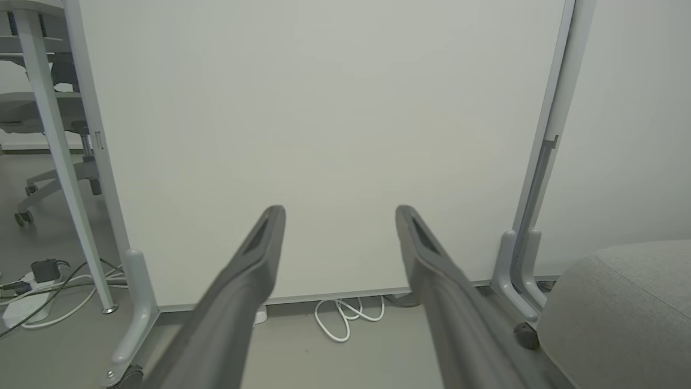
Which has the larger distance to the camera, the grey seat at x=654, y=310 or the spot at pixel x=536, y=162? The spot at pixel x=536, y=162
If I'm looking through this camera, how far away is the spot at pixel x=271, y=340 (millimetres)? 735 millimetres
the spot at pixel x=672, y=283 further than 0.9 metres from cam No
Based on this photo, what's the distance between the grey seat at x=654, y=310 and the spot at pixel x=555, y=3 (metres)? 0.612 metres
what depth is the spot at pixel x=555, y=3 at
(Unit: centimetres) 59.9 centimetres
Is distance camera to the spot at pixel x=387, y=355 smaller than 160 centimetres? Yes
